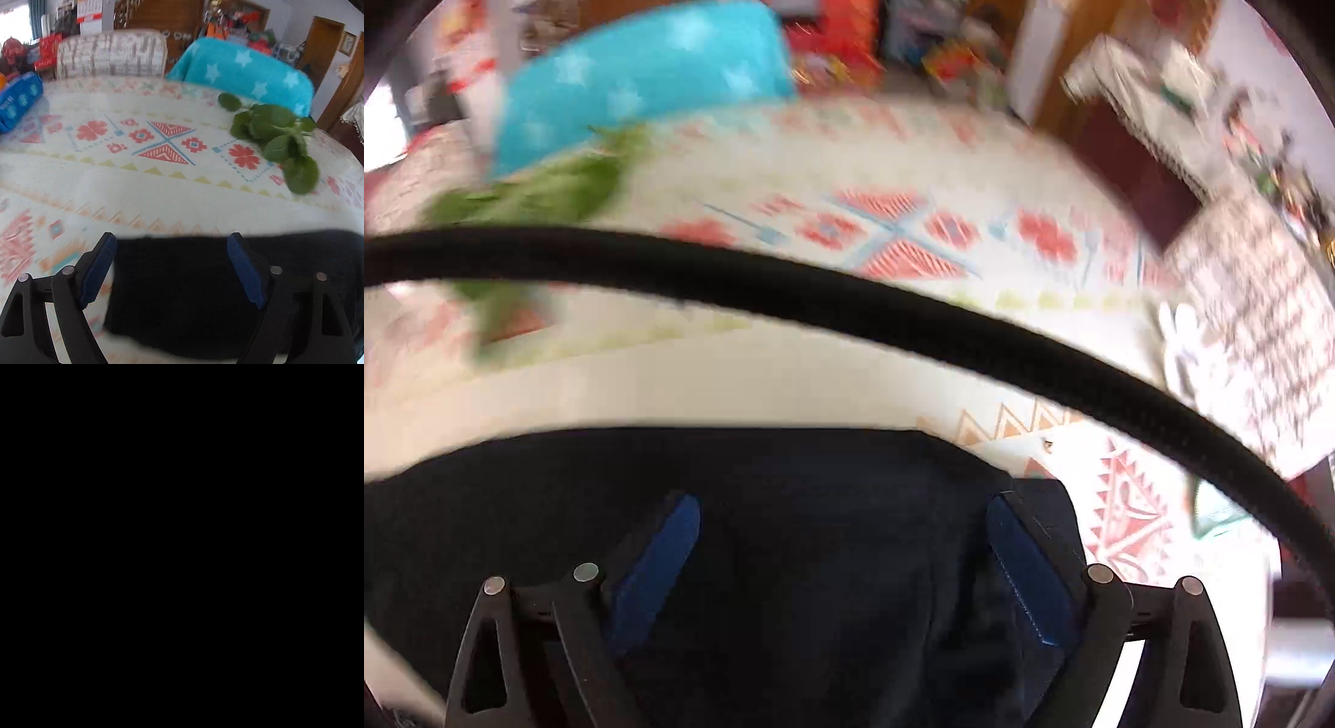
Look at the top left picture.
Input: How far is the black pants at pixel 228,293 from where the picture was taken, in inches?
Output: The black pants at pixel 228,293 sits about 5.5 inches away.
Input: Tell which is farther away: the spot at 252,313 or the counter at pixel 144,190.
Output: My answer is the counter at pixel 144,190.
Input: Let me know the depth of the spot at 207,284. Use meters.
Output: It's about 0.145 meters away.
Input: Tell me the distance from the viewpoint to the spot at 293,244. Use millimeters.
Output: I'd estimate 182 millimeters.
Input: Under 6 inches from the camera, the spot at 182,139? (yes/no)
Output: No
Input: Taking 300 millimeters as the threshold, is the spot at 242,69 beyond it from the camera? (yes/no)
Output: Yes
